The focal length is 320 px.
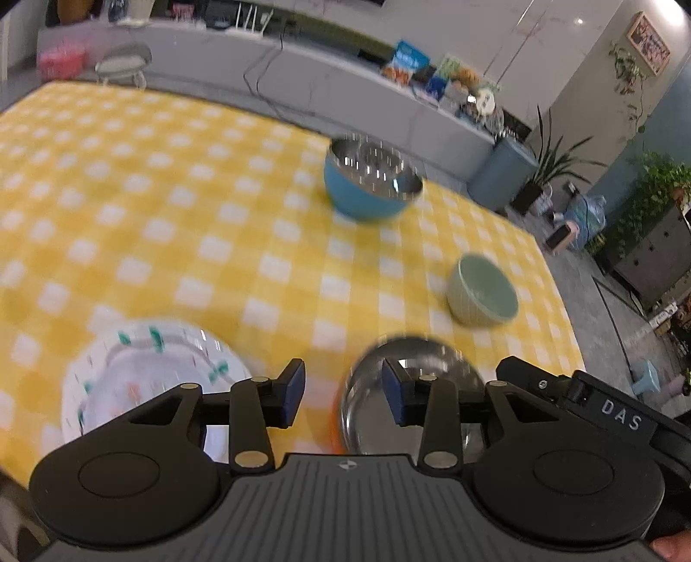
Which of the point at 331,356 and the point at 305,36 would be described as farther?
the point at 305,36

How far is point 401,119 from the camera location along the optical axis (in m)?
1.42

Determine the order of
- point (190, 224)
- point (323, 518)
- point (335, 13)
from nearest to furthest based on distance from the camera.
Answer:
point (323, 518) → point (190, 224) → point (335, 13)

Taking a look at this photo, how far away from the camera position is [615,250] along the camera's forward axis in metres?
1.80

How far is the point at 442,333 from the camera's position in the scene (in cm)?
32.7

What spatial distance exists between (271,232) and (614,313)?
2.34 m

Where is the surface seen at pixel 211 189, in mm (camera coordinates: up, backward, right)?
(108, -321, -147)

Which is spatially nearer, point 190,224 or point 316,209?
point 190,224

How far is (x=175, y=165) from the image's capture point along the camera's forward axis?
12.69 inches

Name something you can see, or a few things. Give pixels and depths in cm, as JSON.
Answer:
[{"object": "long grey counter", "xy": [346, 87], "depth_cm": 131.1}, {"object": "blue-grey bin", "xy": [501, 171], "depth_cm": 136.1}]

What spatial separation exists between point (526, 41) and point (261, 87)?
4.727 ft

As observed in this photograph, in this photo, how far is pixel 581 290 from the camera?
4.976 ft

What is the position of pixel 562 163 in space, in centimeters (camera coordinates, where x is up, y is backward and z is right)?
(72.8, -145.1, 126.8)

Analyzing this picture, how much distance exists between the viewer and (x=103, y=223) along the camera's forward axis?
0.24m

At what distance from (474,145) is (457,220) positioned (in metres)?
1.27

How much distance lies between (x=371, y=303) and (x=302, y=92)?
1.43 m

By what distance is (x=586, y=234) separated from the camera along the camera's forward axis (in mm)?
1693

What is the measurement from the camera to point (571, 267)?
5.388 ft
